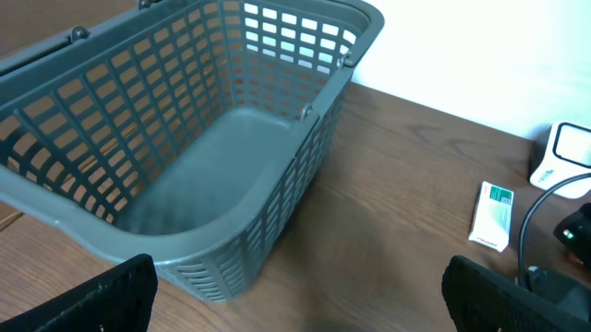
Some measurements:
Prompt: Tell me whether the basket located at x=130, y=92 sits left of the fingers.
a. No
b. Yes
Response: b. Yes

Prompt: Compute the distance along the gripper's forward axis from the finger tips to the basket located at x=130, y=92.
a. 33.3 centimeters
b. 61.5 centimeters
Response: a. 33.3 centimeters

